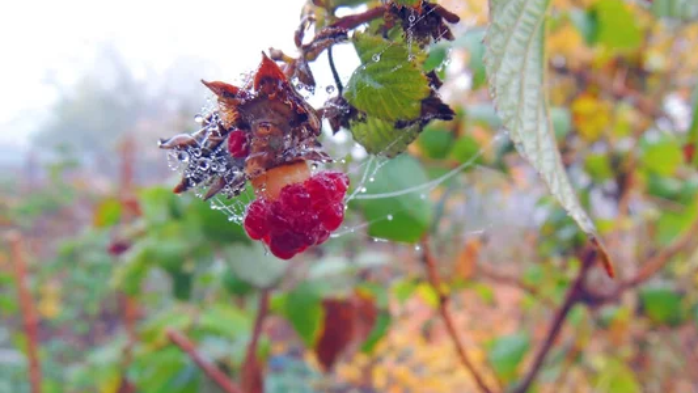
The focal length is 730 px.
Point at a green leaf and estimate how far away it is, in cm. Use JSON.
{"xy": [386, 80], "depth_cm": 11.3}
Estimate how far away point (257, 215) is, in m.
0.115
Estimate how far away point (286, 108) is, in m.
0.109
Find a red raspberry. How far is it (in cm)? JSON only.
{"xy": [299, 215], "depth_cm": 11.3}
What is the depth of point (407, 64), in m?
0.113
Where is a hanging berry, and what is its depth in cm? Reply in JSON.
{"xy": [266, 161], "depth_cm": 11.1}
